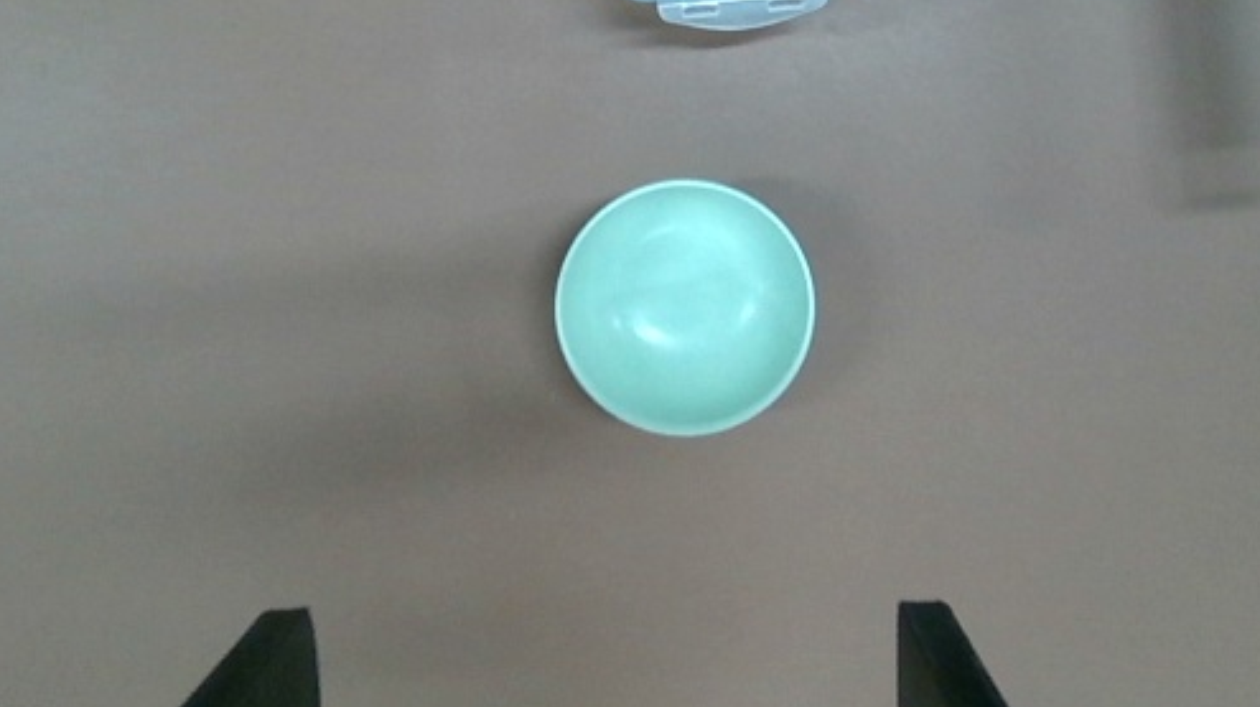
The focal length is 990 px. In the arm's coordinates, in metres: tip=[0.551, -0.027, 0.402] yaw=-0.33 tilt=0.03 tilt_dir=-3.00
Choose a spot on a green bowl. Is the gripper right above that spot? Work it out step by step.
Green bowl: at (686, 286)
Where the gripper would land: (663, 279)
Offset right in the picture ~ 0.012 m
Offset up in the picture ~ -0.004 m
Picture right, in the arm's axes = (cos(yaw), sin(yaw)) = (cos(-0.33), sin(-0.33)) = (0.946, -0.324)
Picture up, in the arm's axes = (-sin(yaw), cos(yaw)) = (0.324, 0.946)
Move = offset right * picture right + offset up * picture up = 0.012 * (0.946, -0.324) + (-0.004) * (0.324, 0.946) = (0.010, -0.008) m
Goal = tip + move = (0.551, -0.027) + (0.010, -0.008) = (0.561, -0.035) m
Length of the move = sqrt(0.010**2 + (-0.008)**2) = 0.013 m
Lined up (within 0.02 m)? 0.013 < 0.02, so yes
